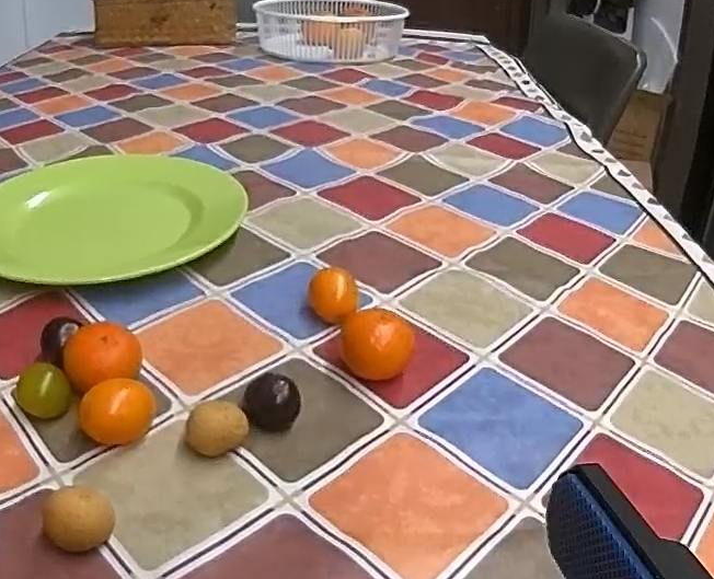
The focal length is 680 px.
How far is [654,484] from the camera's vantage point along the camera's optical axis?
0.304 meters

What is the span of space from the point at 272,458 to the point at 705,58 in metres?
2.017

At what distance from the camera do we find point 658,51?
1.993 meters

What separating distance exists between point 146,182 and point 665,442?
44.0cm

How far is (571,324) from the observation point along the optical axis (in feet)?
1.386

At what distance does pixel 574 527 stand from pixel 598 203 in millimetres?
539

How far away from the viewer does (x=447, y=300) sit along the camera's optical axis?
17.12 inches

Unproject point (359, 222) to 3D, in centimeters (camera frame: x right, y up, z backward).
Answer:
(0.2, 5.2, -52.6)

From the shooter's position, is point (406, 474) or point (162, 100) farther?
point (162, 100)

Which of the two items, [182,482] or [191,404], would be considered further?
[191,404]

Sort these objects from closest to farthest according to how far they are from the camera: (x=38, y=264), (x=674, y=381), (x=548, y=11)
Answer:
(x=674, y=381)
(x=38, y=264)
(x=548, y=11)

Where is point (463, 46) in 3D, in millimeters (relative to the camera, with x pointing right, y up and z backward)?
(210, 454, -1212)

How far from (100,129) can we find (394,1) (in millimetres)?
2070

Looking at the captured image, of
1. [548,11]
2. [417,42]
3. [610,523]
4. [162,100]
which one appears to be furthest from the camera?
[548,11]

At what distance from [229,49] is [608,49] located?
1.996 feet

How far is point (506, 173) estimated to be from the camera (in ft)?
2.104

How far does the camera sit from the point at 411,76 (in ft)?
3.145

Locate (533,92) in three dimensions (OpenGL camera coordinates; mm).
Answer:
(265, 285, -943)

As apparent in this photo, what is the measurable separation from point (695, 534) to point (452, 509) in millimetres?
120

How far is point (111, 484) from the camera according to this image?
10.99 inches

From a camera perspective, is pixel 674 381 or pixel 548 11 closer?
pixel 674 381

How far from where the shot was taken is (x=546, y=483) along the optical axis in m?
0.302

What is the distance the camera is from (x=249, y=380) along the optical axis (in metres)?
0.351
